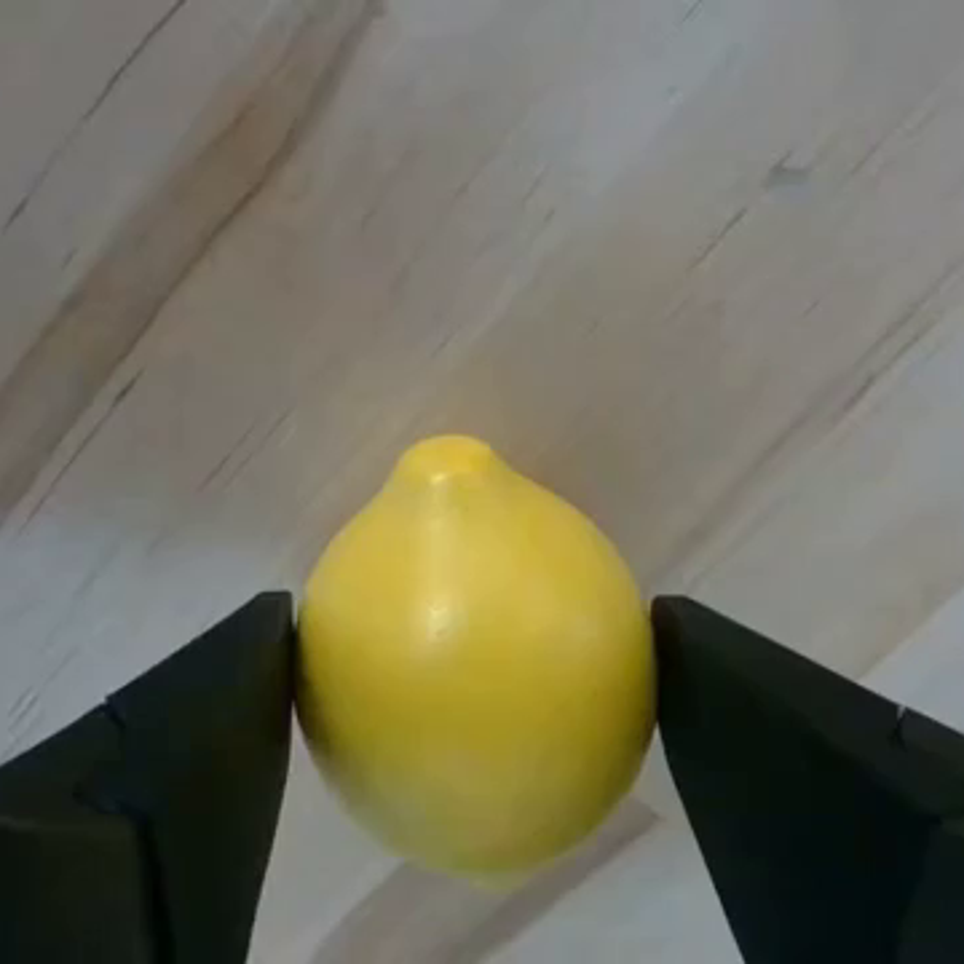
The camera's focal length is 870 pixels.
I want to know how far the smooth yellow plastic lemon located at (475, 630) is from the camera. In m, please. roughly 0.085 m
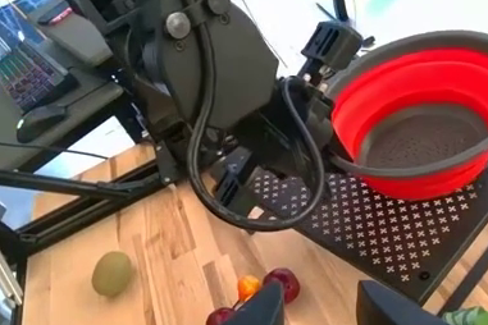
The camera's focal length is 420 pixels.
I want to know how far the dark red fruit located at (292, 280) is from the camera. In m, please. roughly 0.529 m
